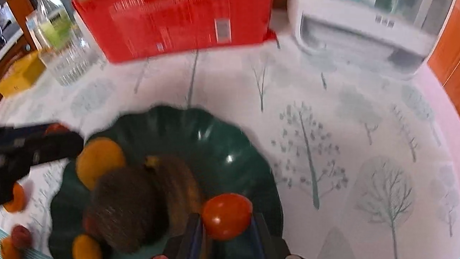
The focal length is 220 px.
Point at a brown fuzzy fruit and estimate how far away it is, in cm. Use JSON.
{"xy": [128, 213], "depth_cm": 15.0}
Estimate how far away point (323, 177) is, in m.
0.209
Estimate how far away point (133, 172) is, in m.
0.163
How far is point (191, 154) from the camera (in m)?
0.217
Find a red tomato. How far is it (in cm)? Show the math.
Position in the image: (226, 216)
Endpoints: (221, 194), (235, 237)
Size in pixels = √((235 − 221)² + (237 − 194)²) = 45 px
Real size ≈ 2.5 cm
Distance = focal length × real size / size in pixels = 220 × 2.5 / 45 = 12.2 cm
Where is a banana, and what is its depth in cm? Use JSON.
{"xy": [185, 192], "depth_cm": 17.0}
